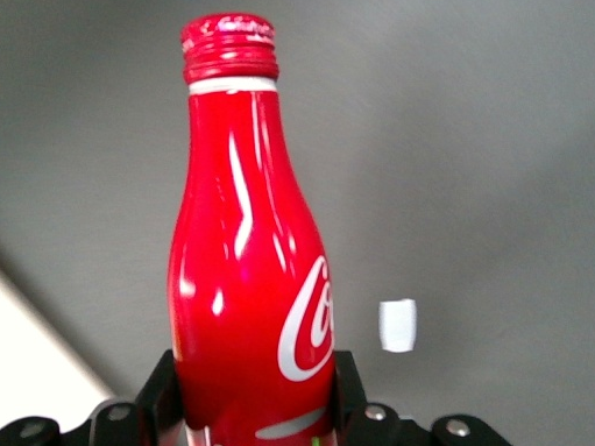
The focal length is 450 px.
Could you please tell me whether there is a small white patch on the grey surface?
Yes, there is a small white patch on the grey surface.
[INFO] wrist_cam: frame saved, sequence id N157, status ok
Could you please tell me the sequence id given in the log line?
The sequence id is N157.
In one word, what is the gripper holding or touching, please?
Bottle
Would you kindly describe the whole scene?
A shiny red bottle with white script lettering and a red cap sits between two black gripper fingers. Behind it is a plain grey surface with a small white patch to the right. A bright white area shows in the lower left corner.
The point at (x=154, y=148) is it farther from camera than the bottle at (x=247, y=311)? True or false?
True.
